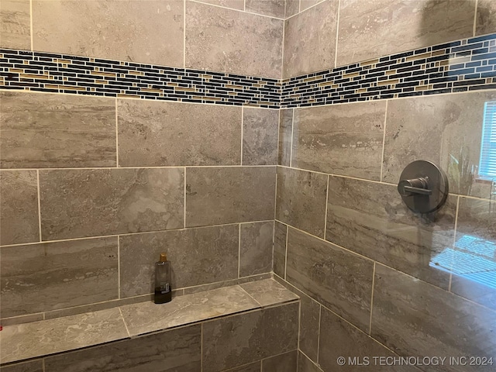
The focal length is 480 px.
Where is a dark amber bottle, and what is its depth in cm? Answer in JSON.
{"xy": [163, 280], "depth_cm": 215.3}
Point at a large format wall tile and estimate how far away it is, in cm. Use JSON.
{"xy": [109, 201], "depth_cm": 203.9}
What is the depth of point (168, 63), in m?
2.08
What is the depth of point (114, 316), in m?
2.03
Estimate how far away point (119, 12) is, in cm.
197.4
